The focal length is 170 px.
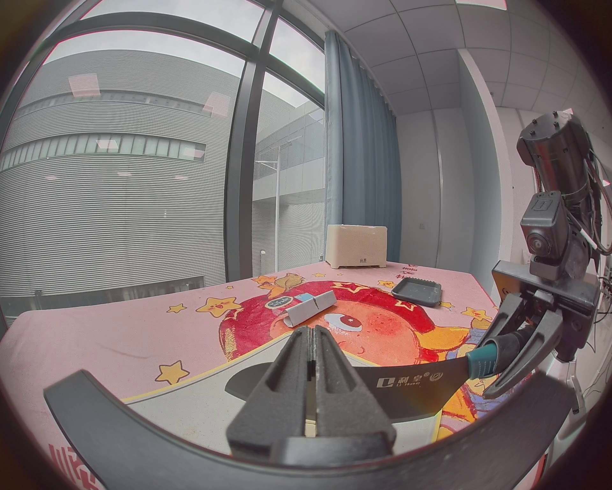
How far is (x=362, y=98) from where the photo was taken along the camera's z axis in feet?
4.068

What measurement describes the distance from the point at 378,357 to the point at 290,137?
3.849 ft

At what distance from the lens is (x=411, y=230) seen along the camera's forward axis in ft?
7.593

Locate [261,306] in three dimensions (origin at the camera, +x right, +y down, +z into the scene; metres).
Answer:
(-0.083, 0.114, 0.295)

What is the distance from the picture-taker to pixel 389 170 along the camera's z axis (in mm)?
1898

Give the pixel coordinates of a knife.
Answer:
(402, 383)

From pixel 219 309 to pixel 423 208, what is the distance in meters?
2.772

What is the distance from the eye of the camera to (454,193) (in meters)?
1.839

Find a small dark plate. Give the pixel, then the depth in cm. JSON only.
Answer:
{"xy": [417, 291], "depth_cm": 36.8}

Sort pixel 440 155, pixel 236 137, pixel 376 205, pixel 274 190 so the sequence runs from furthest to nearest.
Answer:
pixel 440 155
pixel 376 205
pixel 274 190
pixel 236 137

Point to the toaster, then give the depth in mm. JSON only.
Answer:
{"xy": [356, 245], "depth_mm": 593}

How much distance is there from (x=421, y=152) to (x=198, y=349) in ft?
10.208

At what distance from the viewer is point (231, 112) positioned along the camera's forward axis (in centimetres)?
68.6

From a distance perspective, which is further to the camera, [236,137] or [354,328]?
[236,137]

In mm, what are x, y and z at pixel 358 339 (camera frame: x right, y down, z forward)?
(71, 129, 203)

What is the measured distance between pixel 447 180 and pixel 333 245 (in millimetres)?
2499

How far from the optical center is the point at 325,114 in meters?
1.004

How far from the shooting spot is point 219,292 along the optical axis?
0.339 metres

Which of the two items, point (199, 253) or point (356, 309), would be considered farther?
point (199, 253)

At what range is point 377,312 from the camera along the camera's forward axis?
0.279 m
